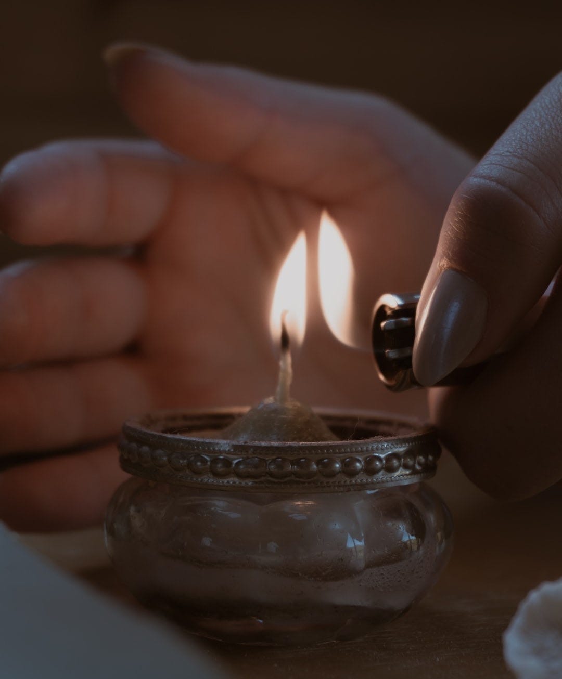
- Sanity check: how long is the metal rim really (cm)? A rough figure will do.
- 6 centimeters
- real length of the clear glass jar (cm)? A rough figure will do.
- 6 centimeters
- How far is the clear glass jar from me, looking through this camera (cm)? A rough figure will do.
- 23 centimeters
